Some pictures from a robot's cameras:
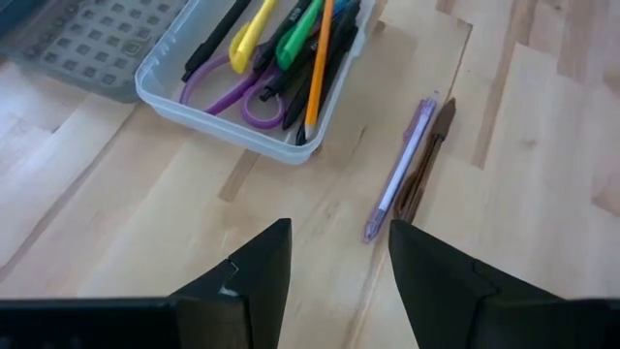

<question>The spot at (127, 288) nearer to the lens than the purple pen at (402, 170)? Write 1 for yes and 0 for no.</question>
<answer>1</answer>
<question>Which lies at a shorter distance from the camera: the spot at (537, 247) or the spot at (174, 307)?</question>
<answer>The spot at (174, 307)</answer>
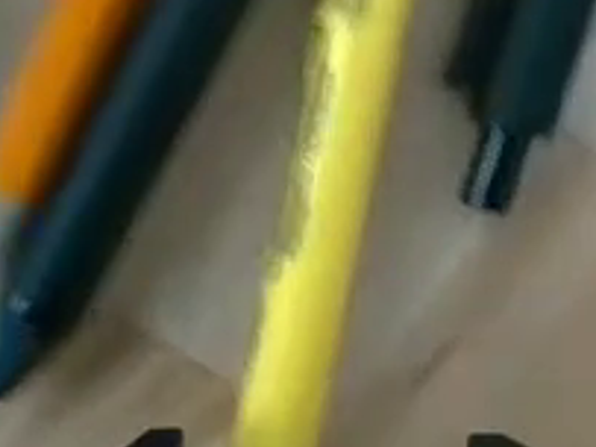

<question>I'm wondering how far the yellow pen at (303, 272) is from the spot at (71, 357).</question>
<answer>0.038 m</answer>
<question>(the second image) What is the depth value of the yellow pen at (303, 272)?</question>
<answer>0.108 m</answer>
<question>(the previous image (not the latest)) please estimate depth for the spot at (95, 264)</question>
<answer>0.225 m</answer>
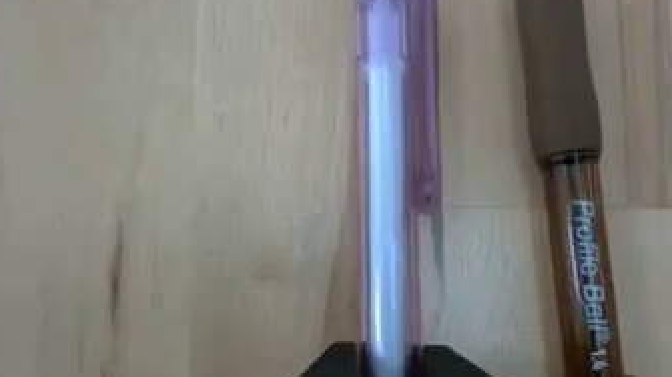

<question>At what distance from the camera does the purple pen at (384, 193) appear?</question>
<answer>0.103 m</answer>
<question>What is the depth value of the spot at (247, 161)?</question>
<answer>0.110 m</answer>
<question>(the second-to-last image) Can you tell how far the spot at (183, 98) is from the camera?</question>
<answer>0.110 m</answer>
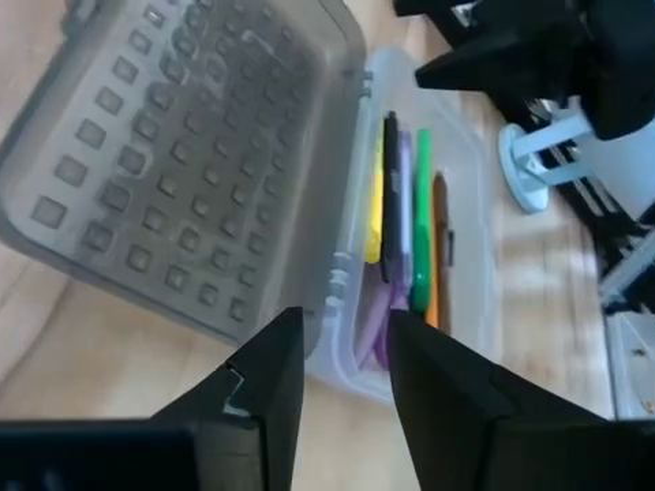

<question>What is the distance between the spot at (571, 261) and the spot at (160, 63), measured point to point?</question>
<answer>0.541 m</answer>
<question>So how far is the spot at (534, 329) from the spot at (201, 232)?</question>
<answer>0.366 m</answer>
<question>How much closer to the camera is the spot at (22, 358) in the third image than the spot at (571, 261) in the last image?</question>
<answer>0.468 m</answer>
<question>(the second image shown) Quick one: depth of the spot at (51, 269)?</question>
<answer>0.110 m</answer>
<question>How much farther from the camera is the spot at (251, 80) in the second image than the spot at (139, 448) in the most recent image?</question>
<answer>0.086 m</answer>
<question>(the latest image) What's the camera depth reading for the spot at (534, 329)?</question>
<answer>0.440 m</answer>
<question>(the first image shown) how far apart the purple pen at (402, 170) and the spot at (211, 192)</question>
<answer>0.155 m</answer>
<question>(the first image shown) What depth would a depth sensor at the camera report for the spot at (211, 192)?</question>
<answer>0.247 m</answer>
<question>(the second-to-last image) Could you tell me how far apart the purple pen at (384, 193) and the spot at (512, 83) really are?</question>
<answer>0.032 m</answer>
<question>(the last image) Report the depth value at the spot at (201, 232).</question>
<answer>0.196 m</answer>
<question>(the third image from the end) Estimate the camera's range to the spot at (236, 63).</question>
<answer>0.120 m</answer>
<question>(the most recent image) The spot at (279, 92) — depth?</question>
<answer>0.257 m</answer>
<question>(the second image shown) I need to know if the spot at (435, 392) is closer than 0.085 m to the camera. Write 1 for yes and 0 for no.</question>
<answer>0</answer>
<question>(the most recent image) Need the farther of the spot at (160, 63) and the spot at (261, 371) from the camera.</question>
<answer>The spot at (160, 63)</answer>
